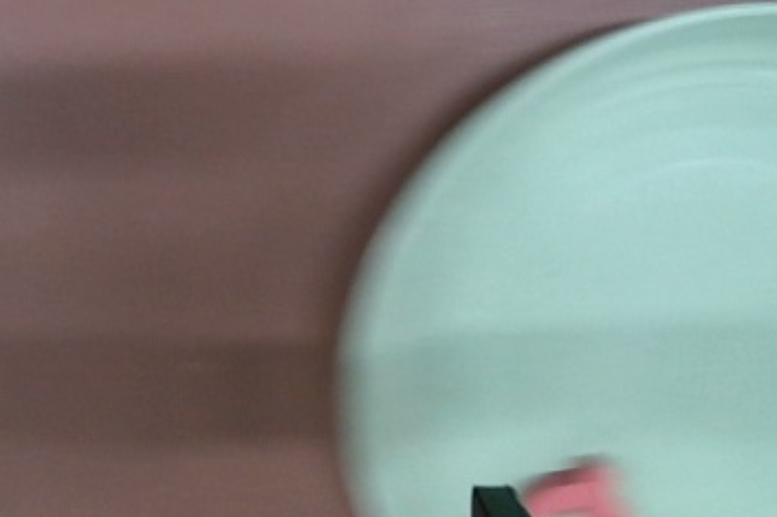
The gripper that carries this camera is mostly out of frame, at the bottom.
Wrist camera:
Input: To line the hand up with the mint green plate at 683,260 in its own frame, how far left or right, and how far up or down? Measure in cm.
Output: Shift 12.2 centimeters to the right and 3.3 centimeters up.
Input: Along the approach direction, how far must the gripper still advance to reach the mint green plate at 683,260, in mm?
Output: Approx. 69 millimeters.
